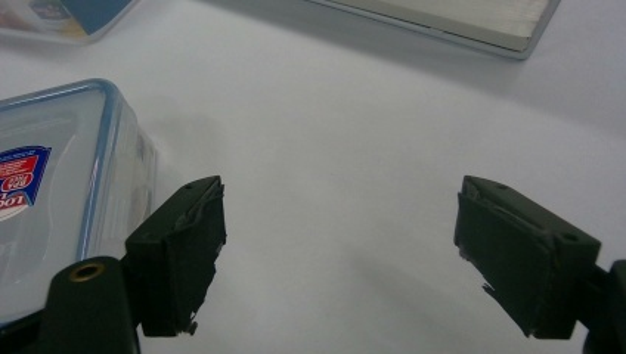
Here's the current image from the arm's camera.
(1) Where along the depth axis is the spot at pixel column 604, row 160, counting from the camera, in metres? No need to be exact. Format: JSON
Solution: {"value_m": 0.16}
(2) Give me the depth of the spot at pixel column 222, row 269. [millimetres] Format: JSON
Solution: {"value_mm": 160}
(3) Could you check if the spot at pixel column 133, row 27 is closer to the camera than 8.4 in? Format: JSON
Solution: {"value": false}
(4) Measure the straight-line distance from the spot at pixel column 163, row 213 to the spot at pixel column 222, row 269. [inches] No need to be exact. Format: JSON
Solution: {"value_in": 4}
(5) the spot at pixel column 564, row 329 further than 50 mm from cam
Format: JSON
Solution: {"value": true}
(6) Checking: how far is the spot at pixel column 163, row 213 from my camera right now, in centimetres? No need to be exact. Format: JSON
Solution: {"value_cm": 7}
